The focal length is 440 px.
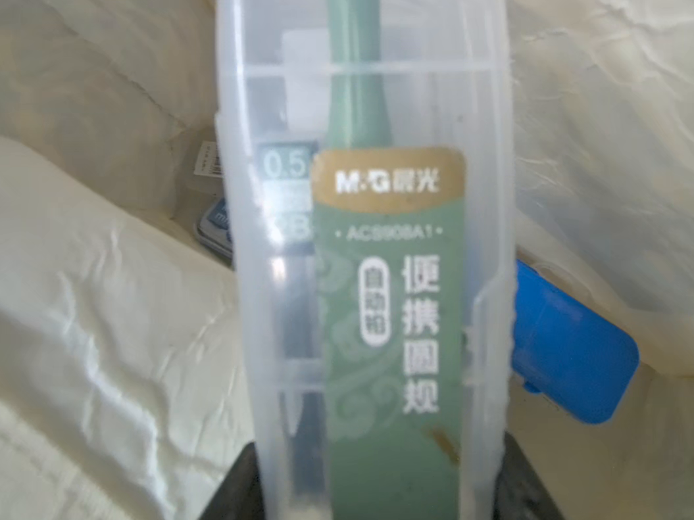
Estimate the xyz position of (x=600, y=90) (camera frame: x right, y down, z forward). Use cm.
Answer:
(7.1, -4.4, 11.5)

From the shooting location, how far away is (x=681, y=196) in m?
0.119

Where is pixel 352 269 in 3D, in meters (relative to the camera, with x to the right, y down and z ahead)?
(0.001, 0.001, 0.061)

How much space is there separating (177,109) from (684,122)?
0.763 feet

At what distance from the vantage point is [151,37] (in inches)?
8.14

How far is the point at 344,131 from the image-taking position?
6.0 cm

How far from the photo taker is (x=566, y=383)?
226 mm

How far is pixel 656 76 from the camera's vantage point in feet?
0.314

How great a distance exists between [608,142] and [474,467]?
105mm

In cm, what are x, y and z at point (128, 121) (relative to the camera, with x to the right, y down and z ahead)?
(-10.8, -6.6, 22.3)

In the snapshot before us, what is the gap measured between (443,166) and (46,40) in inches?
7.41

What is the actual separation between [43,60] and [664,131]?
219 mm

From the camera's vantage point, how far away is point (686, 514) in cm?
21.2

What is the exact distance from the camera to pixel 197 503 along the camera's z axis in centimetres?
10.8

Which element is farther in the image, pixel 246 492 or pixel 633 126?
pixel 633 126

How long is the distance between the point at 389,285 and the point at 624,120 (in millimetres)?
99

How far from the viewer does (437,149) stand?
5.8 centimetres

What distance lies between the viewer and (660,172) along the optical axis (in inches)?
4.71

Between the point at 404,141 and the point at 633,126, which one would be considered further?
the point at 633,126
